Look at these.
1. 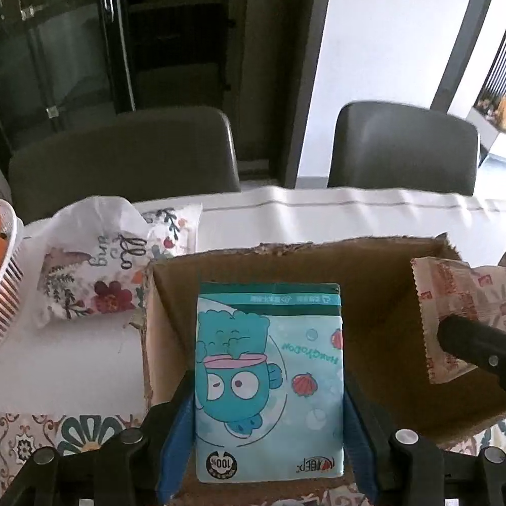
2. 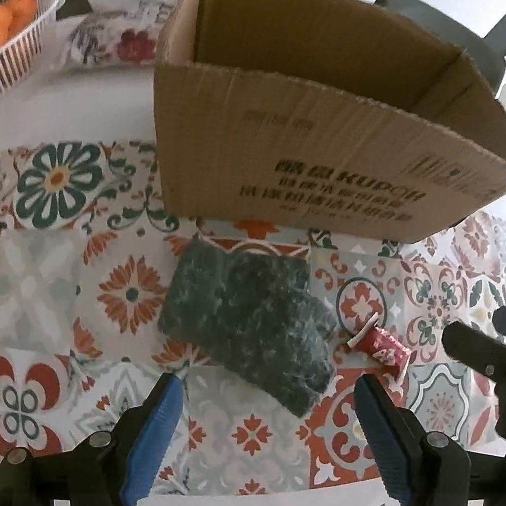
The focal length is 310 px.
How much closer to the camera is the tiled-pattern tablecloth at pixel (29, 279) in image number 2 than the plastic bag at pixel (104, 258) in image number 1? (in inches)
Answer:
3.8 inches.
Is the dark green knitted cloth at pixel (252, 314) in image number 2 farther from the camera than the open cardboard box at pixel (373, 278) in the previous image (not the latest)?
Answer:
No.
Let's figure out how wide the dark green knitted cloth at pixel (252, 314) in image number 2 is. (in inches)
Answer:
~4.8 inches.
